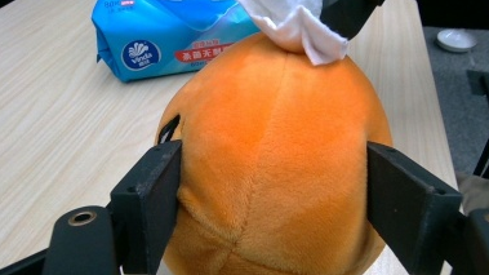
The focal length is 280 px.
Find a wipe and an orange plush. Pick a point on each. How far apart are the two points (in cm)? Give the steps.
Wipe: at (281, 8), depth: about 9.5 cm
Orange plush: at (276, 236), depth: about 7.2 cm
Gap in the image plane: about 7.0 cm
Depth gap = 9.5 - 7.2 = 2.3 cm
Straight-line distance = sqrt(gap in the image plane^2 + depth gap^2) = sqrt(7.0^2 + 2.3^2) = 7.4 cm
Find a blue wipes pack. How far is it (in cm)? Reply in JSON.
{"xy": [168, 26], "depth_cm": 24.8}
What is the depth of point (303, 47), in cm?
8.5
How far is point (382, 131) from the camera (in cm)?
9.7
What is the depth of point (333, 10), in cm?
9.1
